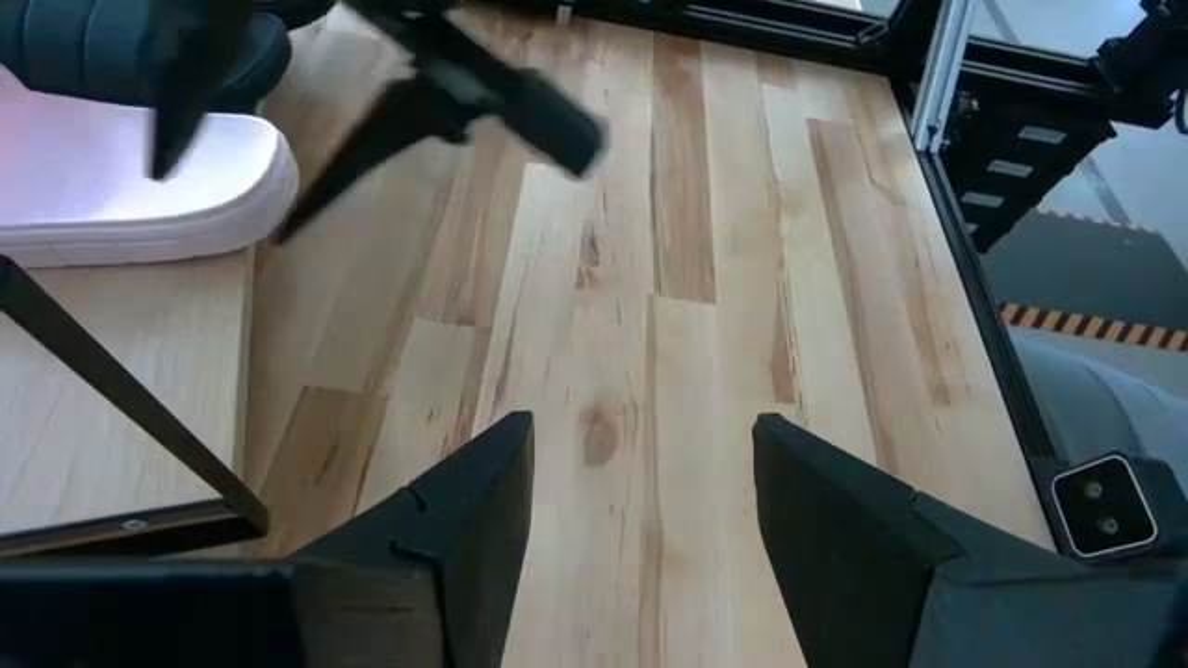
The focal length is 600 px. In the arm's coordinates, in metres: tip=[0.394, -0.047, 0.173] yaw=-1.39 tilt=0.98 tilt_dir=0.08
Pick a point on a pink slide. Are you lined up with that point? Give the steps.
Pink slide: at (88, 214)
Going straight down, the gripper lands at: (558, 635)
Offset right in the picture ≈ -0.214 m
Offset up in the picture ≈ 0.143 m
Picture right, in the arm's axes = (cos(yaw), sin(yaw)) = (cos(-1.39), sin(-1.39)) = (0.180, -0.984)
Picture up, in the arm's axes = (-sin(yaw), cos(yaw)) = (0.984, 0.180)
Move = offset right × picture right + offset up × picture up = -0.214 × (0.180, -0.984) + 0.143 × (0.984, 0.180) = (0.102, 0.236) m
New position = tip + move = (0.394, -0.047) + (0.102, 0.236) = (0.496, 0.189) m
Length of the move = √(0.102² + 0.236²) = 0.257 m
Lined up (within 0.02 m)? 0.257 ≥ 0.02, so no
